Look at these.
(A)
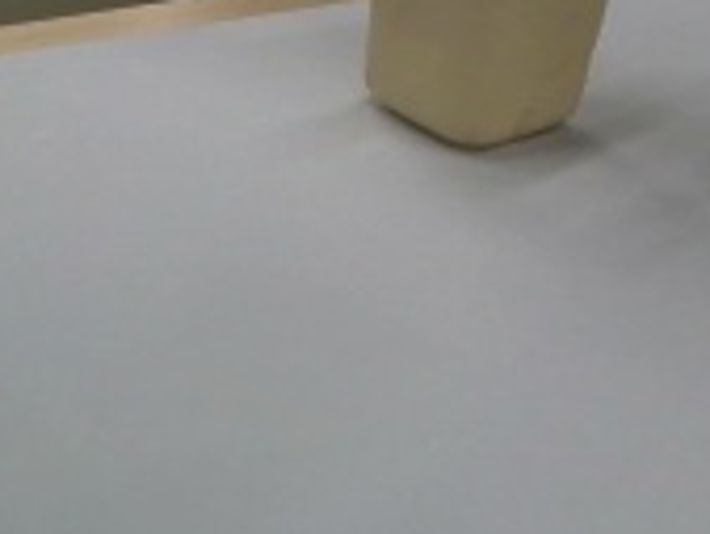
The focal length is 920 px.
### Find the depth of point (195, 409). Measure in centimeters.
Roughly 24.6 cm from the viewpoint.

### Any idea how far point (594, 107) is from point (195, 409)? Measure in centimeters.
That's roughly 29.1 cm.

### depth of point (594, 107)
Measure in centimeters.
I'd say 45.8 cm.

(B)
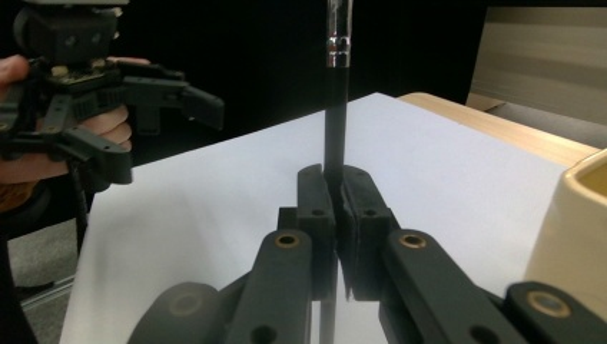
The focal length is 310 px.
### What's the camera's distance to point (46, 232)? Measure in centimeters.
Roughly 152.4 cm.

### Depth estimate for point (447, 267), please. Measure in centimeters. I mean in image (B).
Estimated at 6.0 cm.

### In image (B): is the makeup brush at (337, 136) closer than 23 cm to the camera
yes

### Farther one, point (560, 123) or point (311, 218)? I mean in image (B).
I'd go with point (560, 123).

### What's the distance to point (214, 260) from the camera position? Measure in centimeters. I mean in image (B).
Point (214, 260) sits about 29.0 cm away.

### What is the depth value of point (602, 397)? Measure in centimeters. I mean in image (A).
That's 27.0 cm.

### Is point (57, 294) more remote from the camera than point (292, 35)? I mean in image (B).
yes

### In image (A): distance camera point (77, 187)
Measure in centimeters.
That's 33.8 cm.

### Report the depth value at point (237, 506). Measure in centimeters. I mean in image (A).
Estimated at 21.9 cm.

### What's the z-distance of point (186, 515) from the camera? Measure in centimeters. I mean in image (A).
Looks like 21.5 cm.

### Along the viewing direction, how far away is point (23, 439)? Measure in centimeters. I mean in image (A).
The depth is 22.8 cm.

